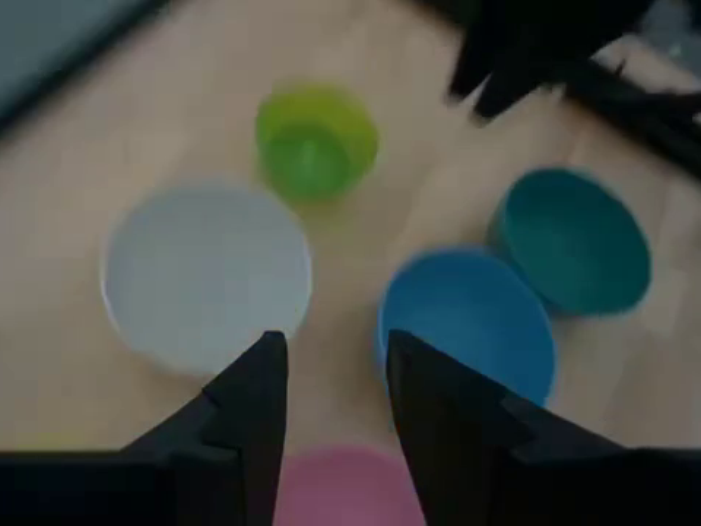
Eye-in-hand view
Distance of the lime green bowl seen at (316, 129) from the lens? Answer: roughly 49.4 cm
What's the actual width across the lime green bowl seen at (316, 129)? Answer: roughly 11.8 cm
